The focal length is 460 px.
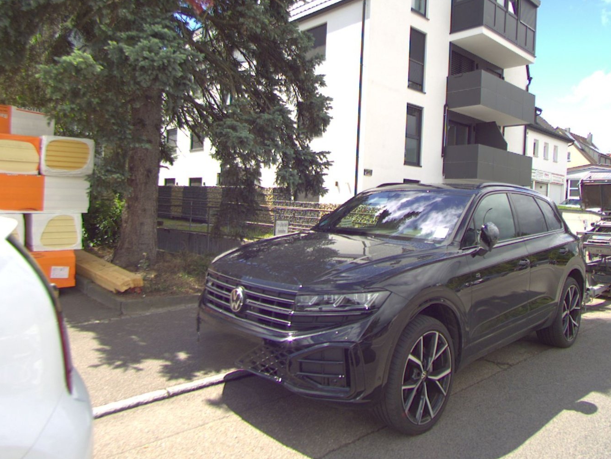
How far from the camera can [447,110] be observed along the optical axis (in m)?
18.6

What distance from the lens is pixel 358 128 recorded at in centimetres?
1569

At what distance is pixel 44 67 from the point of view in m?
4.29

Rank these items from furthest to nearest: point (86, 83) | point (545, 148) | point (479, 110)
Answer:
point (545, 148), point (479, 110), point (86, 83)

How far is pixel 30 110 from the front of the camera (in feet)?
22.3

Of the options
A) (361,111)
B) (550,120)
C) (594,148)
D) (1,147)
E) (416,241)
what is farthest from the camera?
(594,148)

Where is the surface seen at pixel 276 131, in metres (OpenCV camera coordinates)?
(-0.41, -1.37, 6.56)

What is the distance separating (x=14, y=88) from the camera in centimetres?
811

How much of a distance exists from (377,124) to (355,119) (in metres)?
0.77

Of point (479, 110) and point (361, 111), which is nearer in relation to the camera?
point (361, 111)

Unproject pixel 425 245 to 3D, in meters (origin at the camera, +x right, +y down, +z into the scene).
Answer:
(0.89, 0.11, 3.38)

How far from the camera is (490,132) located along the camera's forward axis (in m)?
20.0

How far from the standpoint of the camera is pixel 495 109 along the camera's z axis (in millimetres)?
19120

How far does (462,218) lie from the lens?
3714 millimetres

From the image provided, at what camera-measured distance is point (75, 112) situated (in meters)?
5.36

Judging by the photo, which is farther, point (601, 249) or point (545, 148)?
point (545, 148)

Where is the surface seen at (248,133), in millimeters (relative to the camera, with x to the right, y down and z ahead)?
(-746, -1201, 5905)

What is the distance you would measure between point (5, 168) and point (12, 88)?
2.60m

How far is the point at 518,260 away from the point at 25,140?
5.92m

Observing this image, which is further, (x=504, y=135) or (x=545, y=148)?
(x=545, y=148)

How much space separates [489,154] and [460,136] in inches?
81.2

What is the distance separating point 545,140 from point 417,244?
39.2 metres

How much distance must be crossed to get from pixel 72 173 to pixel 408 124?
16.2 metres
